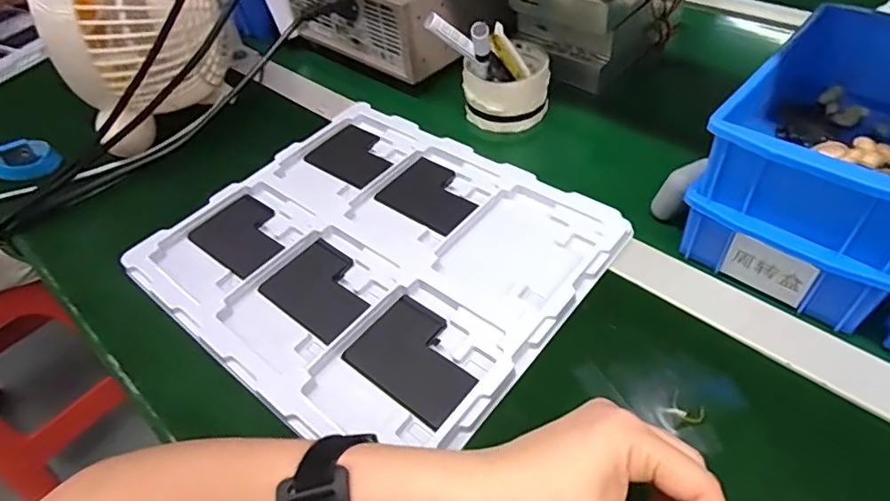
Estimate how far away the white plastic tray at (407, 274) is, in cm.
43.5
